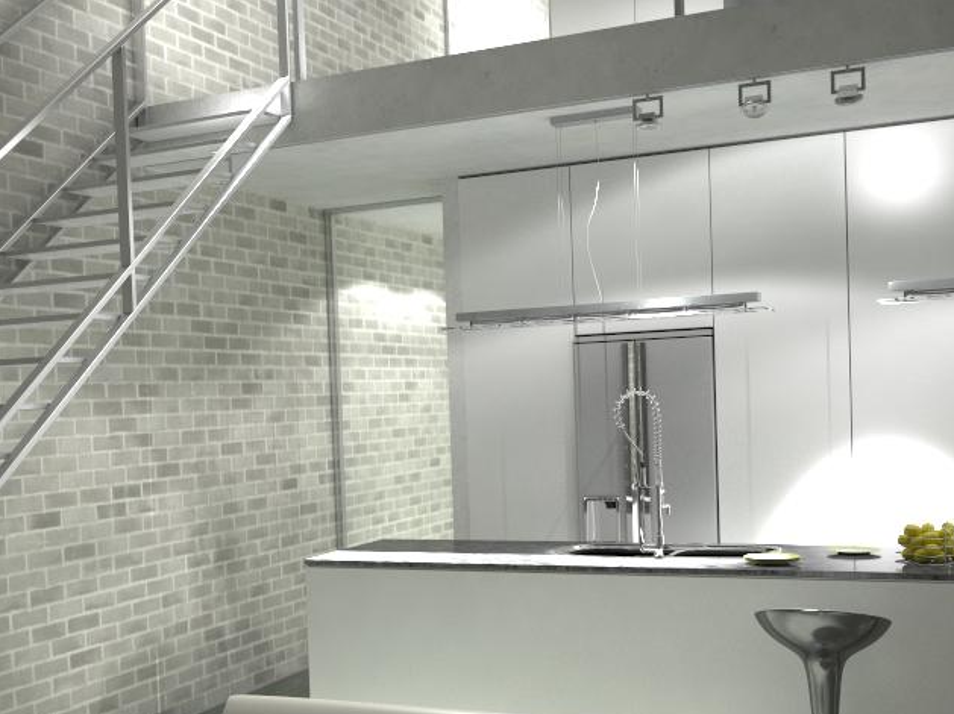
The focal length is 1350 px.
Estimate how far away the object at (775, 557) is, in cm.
549.3
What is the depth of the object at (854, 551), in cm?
572.2
